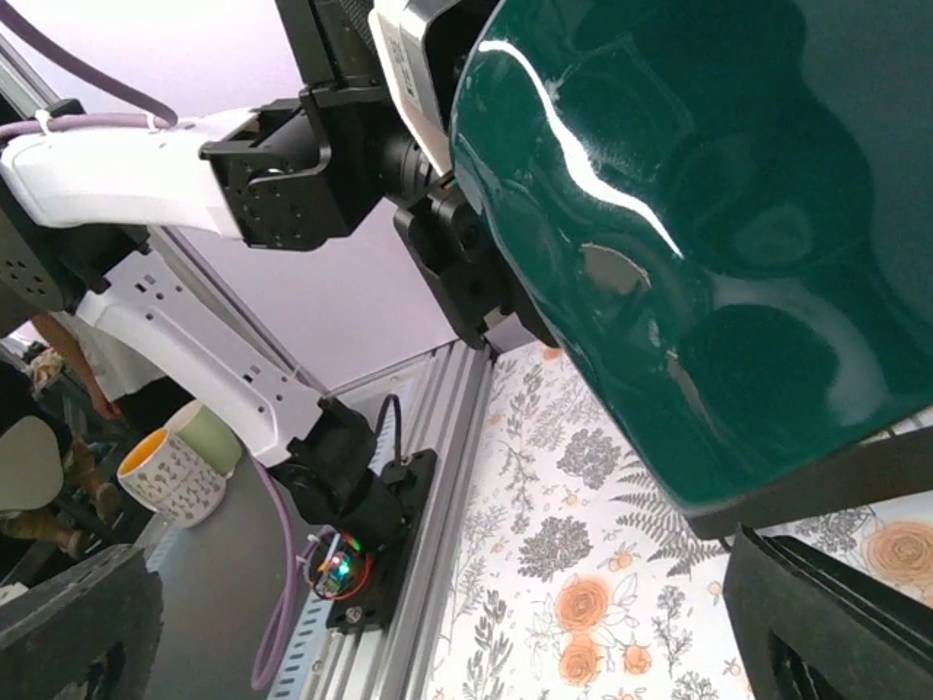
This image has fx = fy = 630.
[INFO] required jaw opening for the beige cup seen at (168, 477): 3.7 inches
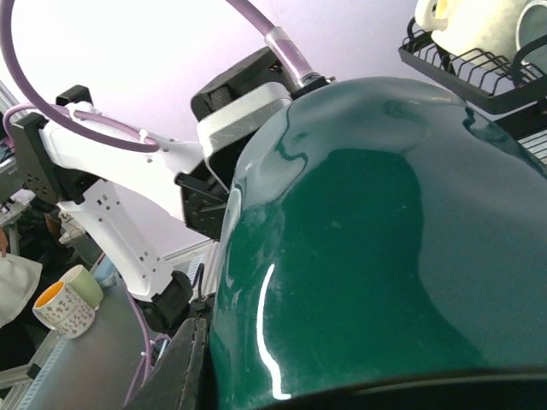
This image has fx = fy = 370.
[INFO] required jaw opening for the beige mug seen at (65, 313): 3.9 inches
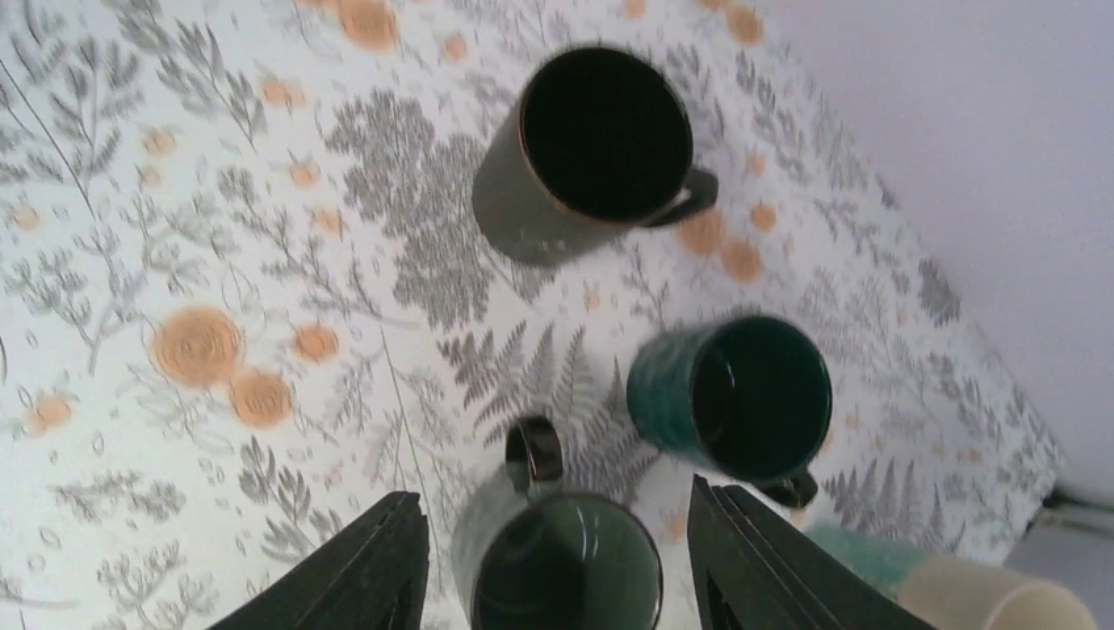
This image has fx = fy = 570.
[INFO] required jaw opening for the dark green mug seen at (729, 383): 4.4 inches
